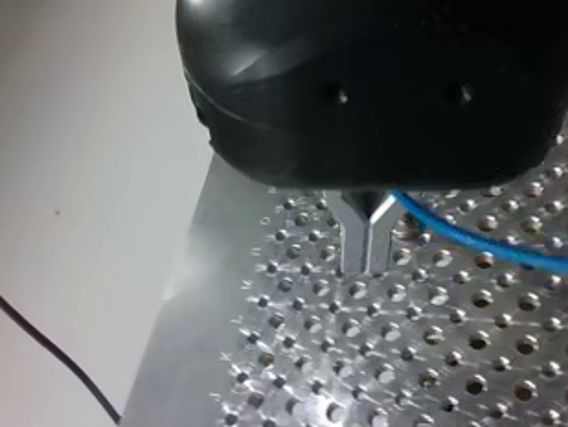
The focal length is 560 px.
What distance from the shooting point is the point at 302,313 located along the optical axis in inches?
11.17

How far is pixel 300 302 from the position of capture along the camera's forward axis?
0.949 ft

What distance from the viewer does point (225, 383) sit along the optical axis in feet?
0.916

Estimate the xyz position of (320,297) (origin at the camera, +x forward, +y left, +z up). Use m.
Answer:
(0.284, -0.019, -0.043)

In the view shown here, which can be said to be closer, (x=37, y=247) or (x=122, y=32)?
(x=37, y=247)

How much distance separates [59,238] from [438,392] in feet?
3.802

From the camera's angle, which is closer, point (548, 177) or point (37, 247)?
point (548, 177)

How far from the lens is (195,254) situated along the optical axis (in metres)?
0.328

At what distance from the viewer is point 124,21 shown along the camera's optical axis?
5.487ft

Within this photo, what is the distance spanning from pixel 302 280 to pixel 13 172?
1380mm

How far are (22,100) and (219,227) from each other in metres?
1.521

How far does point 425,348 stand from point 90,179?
47.13 inches

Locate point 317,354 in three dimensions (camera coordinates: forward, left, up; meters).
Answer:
(0.271, -0.016, -0.069)

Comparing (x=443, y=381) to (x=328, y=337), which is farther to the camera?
(x=328, y=337)

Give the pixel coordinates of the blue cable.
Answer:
(524, 260)

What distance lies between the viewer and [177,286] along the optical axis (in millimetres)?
320

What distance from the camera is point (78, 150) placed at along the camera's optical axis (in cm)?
142.5

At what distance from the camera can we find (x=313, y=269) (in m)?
0.294
